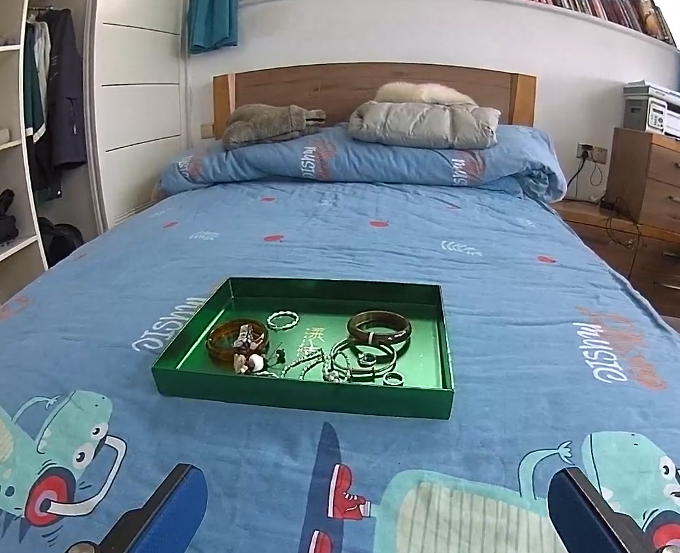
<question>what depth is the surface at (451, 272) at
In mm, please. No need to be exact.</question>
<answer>673 mm</answer>
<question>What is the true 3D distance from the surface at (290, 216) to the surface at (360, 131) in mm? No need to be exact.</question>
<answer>570 mm</answer>
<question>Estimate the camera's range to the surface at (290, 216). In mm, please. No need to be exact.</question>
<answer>1038 mm</answer>
